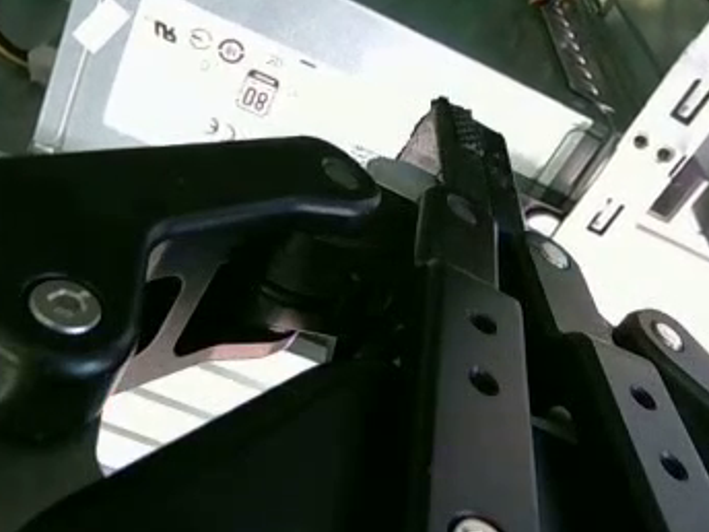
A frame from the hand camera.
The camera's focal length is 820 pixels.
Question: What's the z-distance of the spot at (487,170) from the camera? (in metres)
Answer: 0.14 metres

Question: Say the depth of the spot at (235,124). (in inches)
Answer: 9 inches

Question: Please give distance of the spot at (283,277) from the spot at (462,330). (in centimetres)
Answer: 3 centimetres

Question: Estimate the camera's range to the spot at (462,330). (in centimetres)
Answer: 9 centimetres

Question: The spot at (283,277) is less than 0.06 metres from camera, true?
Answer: no

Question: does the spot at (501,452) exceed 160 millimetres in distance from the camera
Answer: no

